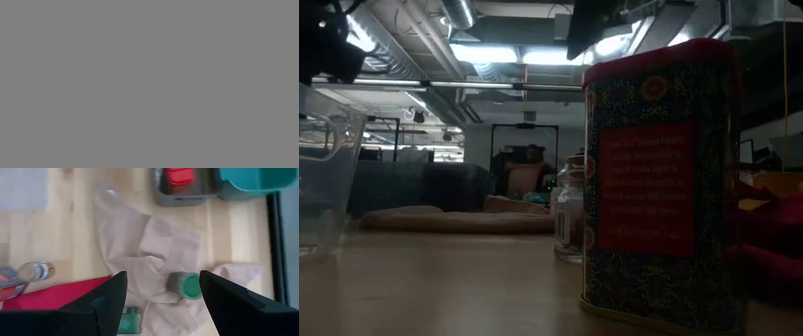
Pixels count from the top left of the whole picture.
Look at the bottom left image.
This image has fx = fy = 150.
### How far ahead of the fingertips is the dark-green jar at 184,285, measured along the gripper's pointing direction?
0.122 m

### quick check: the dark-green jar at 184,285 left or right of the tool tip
right

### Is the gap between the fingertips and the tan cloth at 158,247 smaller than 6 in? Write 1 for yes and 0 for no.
0

